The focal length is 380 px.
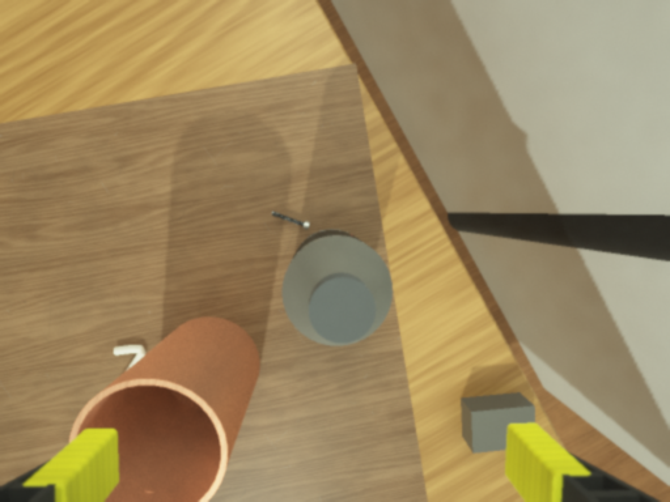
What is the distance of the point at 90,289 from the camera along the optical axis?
290mm

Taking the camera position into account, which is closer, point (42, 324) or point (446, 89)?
point (42, 324)

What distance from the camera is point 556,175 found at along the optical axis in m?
0.465

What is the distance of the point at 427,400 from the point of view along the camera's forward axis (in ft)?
1.022

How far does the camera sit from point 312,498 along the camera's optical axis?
31.6 centimetres

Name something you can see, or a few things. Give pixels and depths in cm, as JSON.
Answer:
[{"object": "block", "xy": [492, 418], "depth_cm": 29.2}, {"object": "bolt", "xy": [289, 218], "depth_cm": 28.7}, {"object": "bottle", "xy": [338, 294], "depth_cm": 16.9}, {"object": "mug", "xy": [169, 421], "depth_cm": 27.2}]

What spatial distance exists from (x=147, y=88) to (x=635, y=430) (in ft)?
2.796

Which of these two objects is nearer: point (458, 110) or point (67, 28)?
point (67, 28)

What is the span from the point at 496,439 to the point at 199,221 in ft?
0.923

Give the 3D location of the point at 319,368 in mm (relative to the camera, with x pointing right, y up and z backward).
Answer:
(-12, -93, -304)

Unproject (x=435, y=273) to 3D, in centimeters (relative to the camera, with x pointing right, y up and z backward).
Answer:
(7.9, -1.8, -30.1)

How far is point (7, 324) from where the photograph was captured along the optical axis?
289mm

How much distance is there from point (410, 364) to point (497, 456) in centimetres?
11.1

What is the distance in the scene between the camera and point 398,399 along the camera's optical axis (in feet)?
1.017

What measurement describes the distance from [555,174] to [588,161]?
0.206ft

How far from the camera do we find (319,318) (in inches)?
6.68

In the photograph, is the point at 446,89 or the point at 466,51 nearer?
the point at 466,51

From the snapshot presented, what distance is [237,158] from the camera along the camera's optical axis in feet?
0.933
